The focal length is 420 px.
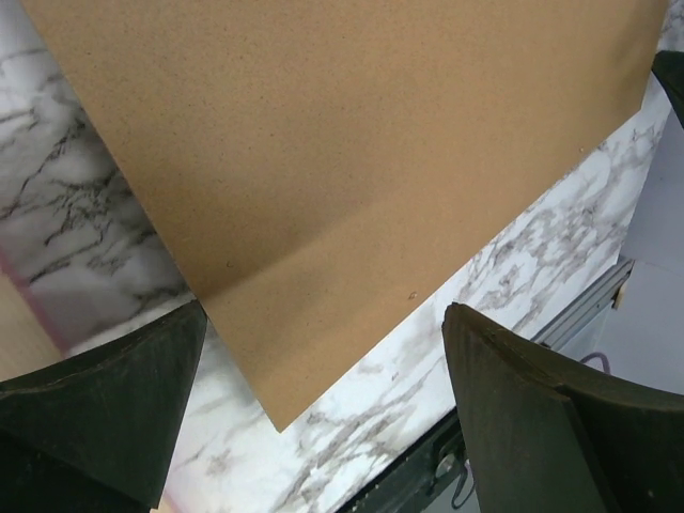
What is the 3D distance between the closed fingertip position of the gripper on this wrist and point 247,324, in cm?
4.0

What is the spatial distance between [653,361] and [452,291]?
0.523 meters

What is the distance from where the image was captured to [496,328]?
115 millimetres

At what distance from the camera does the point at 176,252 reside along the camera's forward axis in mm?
141

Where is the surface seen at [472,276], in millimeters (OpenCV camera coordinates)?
(94, 11, 308)

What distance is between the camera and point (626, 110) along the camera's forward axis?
35.7cm

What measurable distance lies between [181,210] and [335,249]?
7.2 cm

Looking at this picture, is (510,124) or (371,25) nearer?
(371,25)

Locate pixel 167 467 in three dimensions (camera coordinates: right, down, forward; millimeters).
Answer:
(-49, 57, 115)

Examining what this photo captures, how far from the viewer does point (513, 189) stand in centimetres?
27.8

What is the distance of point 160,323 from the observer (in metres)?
0.119

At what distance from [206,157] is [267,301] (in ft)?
0.212

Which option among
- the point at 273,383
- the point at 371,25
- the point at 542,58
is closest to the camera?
the point at 371,25

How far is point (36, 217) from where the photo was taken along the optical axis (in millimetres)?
120

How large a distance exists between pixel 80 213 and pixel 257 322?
0.249 feet

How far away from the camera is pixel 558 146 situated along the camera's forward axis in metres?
0.298

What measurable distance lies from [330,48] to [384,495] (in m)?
0.370

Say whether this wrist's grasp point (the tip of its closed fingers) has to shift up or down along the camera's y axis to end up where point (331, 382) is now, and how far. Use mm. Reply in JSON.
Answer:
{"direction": "down", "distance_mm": 46}

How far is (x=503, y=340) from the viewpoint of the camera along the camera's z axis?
10.4 cm

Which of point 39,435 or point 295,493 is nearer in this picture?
point 39,435

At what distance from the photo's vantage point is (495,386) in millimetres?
100

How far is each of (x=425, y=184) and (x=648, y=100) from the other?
32.3 cm

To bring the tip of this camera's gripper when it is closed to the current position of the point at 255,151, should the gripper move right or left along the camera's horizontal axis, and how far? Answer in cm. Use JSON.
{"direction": "left", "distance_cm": 2.5}

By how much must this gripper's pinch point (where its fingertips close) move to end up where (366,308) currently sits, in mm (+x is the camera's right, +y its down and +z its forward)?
(17, 6, 69)

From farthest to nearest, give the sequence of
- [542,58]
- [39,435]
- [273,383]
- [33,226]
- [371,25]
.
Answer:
[542,58], [273,383], [371,25], [33,226], [39,435]

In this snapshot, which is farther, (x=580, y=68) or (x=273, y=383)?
(x=580, y=68)

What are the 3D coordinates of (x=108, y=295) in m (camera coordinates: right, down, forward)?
(-0.081, 0.012, 0.142)
